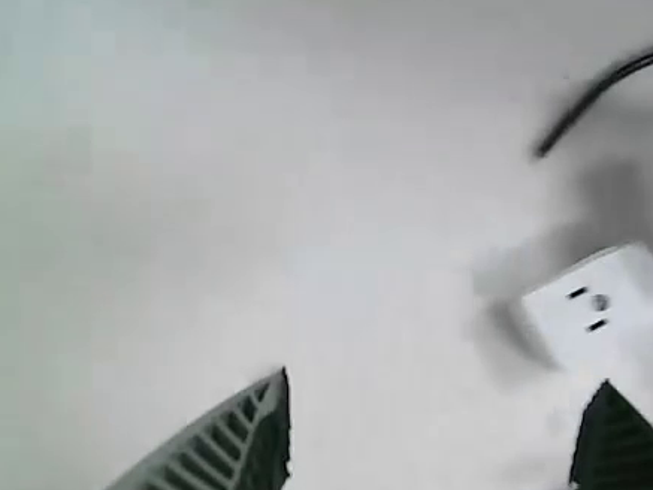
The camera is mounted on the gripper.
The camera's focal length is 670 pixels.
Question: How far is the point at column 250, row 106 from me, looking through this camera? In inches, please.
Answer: 11.5 inches

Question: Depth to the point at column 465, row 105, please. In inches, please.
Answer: 11.0 inches

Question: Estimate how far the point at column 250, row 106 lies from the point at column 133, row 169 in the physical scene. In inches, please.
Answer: 2.2 inches

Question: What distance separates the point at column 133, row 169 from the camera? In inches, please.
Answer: 11.5 inches

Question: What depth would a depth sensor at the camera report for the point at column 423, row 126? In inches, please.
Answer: 11.0 inches

